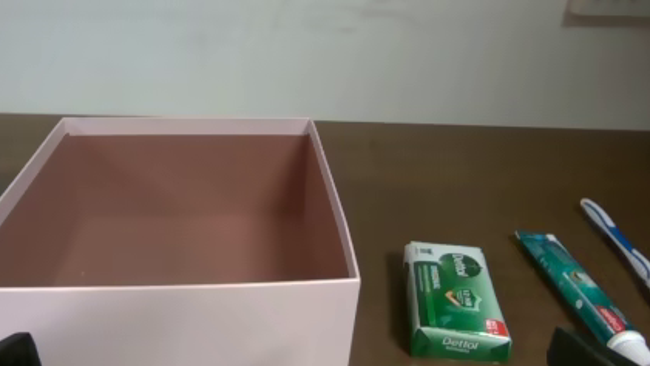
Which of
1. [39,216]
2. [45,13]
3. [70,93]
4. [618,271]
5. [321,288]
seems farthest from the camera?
[70,93]

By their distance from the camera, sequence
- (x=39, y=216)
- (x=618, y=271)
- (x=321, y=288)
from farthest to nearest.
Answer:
1. (x=618, y=271)
2. (x=39, y=216)
3. (x=321, y=288)

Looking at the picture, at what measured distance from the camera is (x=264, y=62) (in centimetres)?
58.8

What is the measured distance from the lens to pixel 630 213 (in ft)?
1.605

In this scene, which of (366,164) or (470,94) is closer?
(366,164)

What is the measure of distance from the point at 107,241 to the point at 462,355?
0.275 metres

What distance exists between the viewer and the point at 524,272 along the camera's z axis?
39.9 cm

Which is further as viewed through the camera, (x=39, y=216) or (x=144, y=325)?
(x=39, y=216)

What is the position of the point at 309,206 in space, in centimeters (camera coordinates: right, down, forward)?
(-1.3, 1.8, 39.5)

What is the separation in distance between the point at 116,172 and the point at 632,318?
1.295 ft

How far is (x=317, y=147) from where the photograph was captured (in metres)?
0.359

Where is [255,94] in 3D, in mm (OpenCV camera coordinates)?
(-86, -108, 609)

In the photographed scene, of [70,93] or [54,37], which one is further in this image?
[70,93]

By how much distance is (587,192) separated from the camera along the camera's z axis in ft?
1.703

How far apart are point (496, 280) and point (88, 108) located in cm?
50.0

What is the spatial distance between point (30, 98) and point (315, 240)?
1.476 ft

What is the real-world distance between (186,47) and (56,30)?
0.491 feet

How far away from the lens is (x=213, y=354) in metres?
0.246

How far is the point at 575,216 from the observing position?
1.561ft

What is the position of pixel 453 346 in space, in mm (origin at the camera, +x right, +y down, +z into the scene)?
(76, 98, 308)

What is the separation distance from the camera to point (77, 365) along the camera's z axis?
241mm

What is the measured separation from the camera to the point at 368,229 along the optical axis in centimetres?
43.5

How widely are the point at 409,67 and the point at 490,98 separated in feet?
0.364
